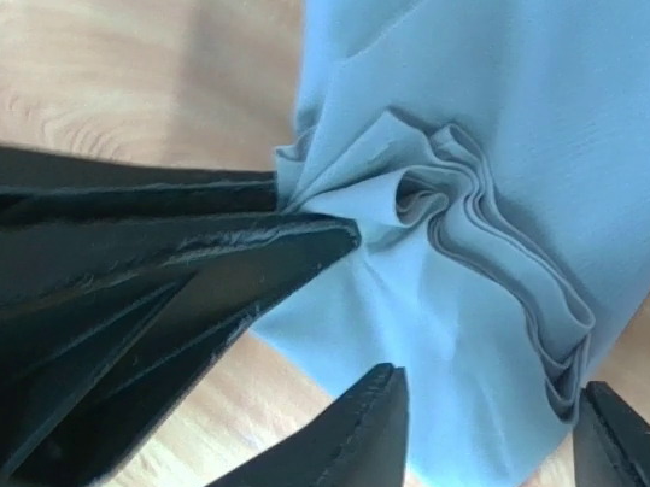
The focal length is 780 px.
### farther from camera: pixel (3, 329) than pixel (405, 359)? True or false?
false

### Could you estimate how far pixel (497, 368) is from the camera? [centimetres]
15.3 centimeters

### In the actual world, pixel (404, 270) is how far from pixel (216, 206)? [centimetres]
3.9 centimeters

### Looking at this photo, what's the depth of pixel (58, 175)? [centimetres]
14.7 centimeters

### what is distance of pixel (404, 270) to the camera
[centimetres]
15.9 centimeters

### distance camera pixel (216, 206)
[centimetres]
15.9 centimeters

